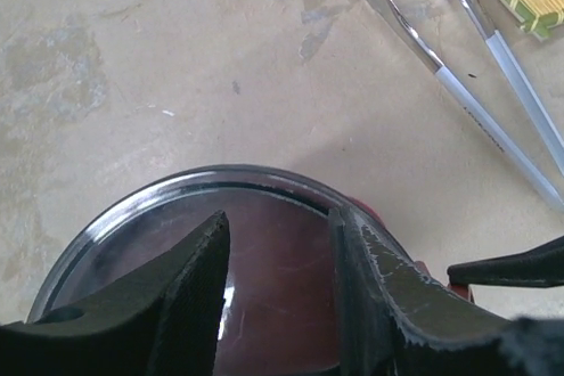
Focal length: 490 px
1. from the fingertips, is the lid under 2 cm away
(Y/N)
N
